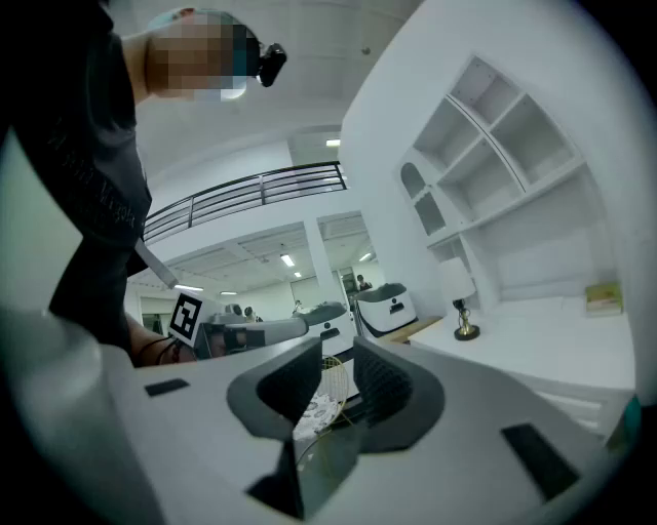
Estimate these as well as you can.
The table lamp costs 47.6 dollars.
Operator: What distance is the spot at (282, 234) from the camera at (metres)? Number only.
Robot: 3.03
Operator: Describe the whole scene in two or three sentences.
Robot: A wide fisheye view shows a bright white room with a person in dark clothing on the left, whose face is blurred out. Dark gripper fingers are in the foreground, with a gold wire item between them. To the right, a white desk with a small lamp sits beneath wall shelves, and a dark railing runs along an upper level in the background.
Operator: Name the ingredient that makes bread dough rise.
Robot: Yeast
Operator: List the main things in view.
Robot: person, gripper, shelves, table lamp, desk, railing, wire basket
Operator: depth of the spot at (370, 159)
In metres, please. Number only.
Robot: 1.77
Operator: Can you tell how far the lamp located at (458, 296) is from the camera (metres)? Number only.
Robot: 0.55
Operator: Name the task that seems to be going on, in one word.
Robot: Grasping
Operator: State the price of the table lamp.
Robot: 47.6 dollars
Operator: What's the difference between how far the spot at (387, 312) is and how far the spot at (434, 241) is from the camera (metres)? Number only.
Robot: 0.48
